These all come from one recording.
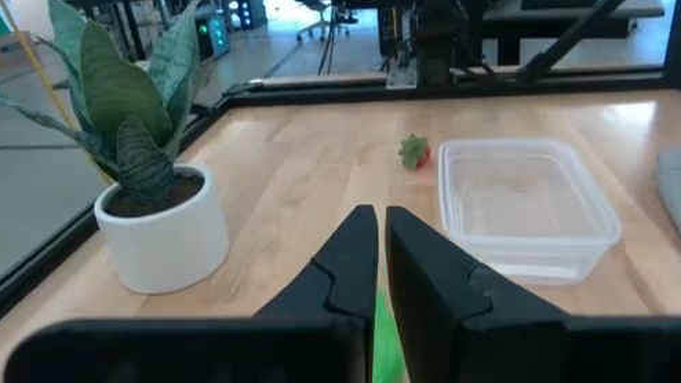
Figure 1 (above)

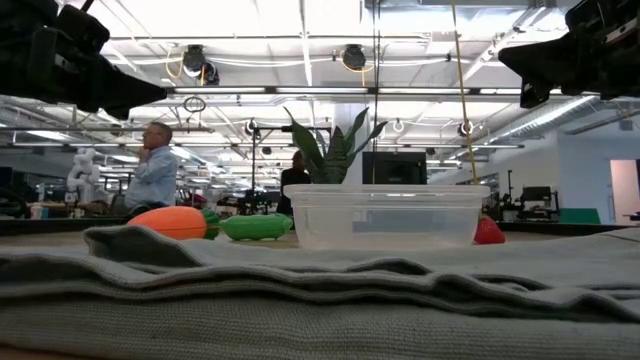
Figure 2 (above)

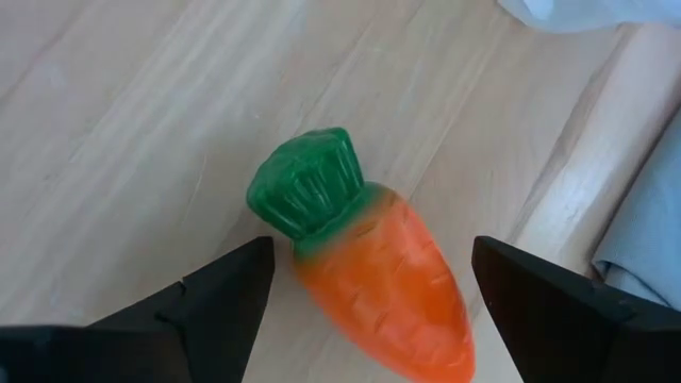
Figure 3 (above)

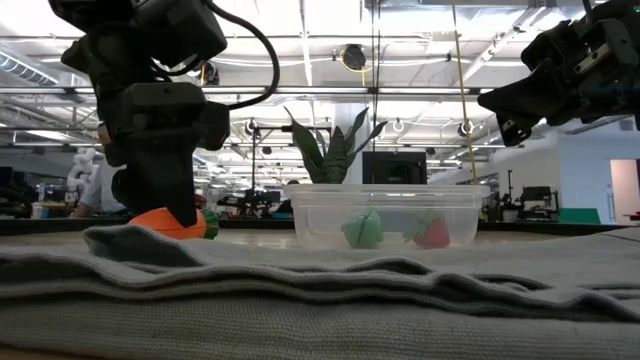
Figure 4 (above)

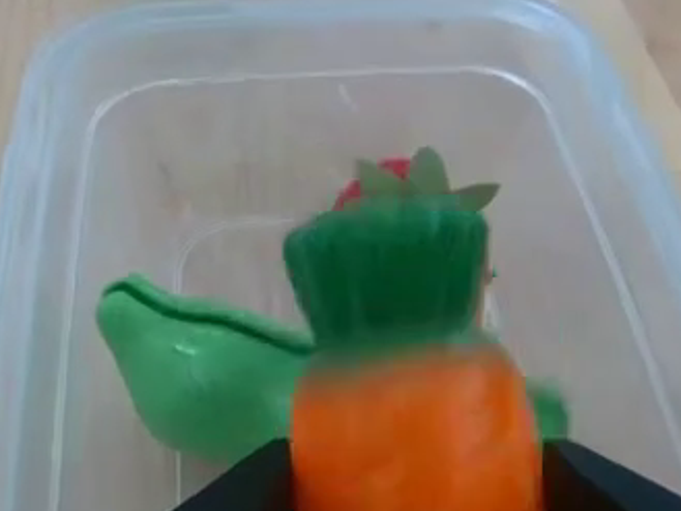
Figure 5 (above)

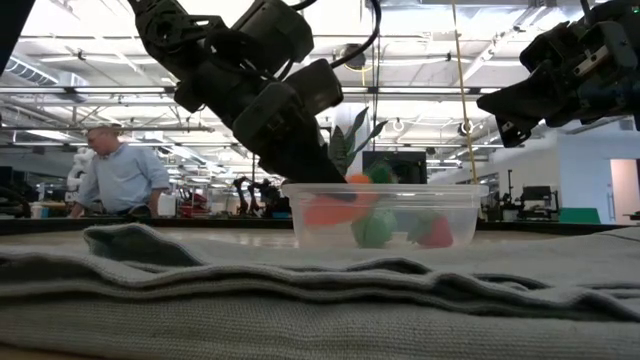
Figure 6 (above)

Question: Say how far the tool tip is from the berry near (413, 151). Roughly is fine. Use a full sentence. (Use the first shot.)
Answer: Measured from the fingertips, the berry near (413, 151) is 0.43 metres away.

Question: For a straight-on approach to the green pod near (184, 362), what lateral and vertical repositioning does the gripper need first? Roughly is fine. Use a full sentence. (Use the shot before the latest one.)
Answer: The horizontal and vertical correction to target the green pod near (184, 362) is 0.04 metres left and 0.01 metres up.

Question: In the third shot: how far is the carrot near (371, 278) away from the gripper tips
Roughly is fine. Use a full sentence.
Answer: The distance from the fingertips to the carrot near (371, 278) is 0.02 metres.

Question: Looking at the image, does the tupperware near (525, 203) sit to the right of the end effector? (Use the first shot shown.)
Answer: Yep

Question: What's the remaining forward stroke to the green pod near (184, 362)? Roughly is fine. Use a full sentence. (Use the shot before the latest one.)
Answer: The axial distance from the jaws to the green pod near (184, 362) is 0.02 metres.

